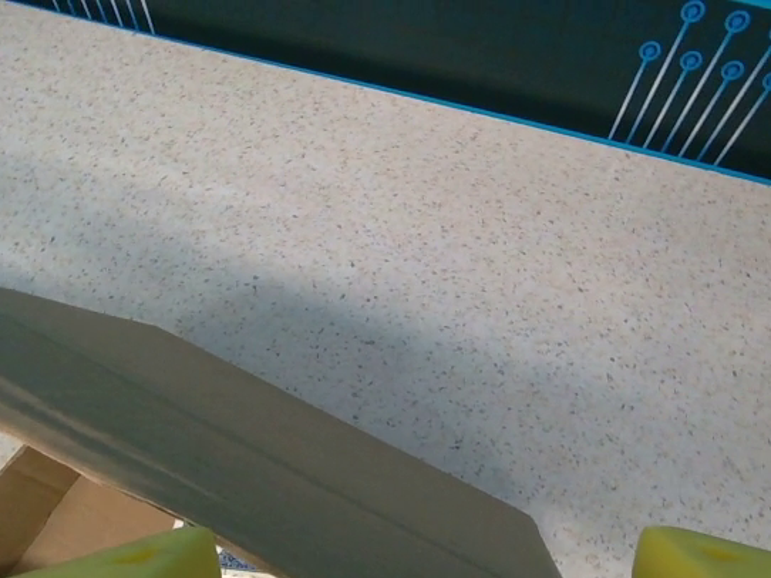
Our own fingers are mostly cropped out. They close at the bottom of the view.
**Question:** What is the forward (approach-axis) distance from the jaw tips to the cardboard at pixel (255, 480)?
Options: 0.137 m | 0.066 m
**Answer:** 0.066 m

**Question:** How far must I translate sideways so my jaws align with the cardboard at pixel (255, 480)?
Options: right 0.051 m | left 0.051 m
**Answer:** left 0.051 m

